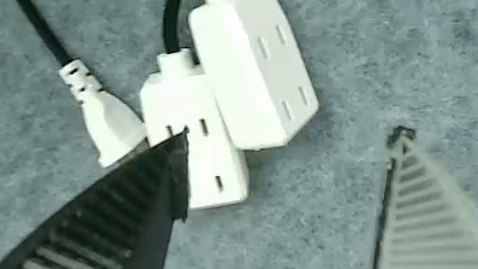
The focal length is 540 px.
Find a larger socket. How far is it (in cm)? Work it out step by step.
Pixel: (253, 66)
Opposite edges: (209, 76), (295, 40)
Size in pixels = sqrt((295 - 209)^2 + (76 - 40)^2) = 93 px
True size ≈ 3.0 cm
Distance from the camera = focal length * true size / size in pixels = 540 * 3.0 / 93 = 17.4 cm
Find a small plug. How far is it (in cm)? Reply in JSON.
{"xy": [105, 126], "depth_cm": 19.2}
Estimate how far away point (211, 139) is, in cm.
18.6
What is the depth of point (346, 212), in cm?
21.1
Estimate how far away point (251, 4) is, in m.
0.167
